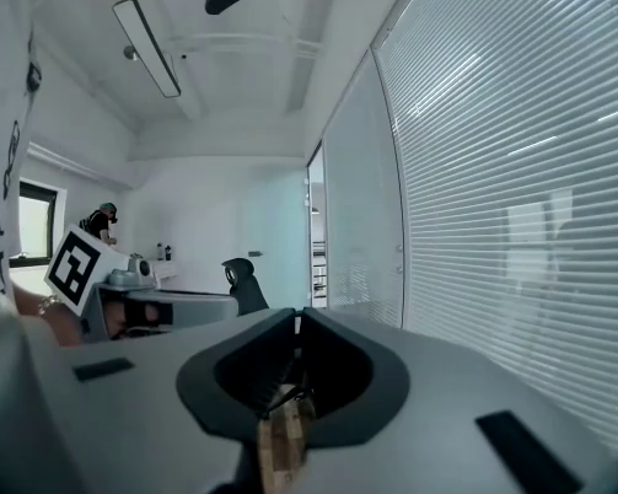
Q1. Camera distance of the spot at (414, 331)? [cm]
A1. 74.8 cm.

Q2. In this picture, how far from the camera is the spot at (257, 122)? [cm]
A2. 262.8 cm.

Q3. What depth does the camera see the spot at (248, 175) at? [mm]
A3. 2621 mm.

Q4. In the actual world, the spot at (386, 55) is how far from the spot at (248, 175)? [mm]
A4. 2408 mm.

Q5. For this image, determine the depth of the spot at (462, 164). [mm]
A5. 464 mm.

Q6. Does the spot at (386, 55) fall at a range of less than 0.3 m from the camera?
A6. Nope.

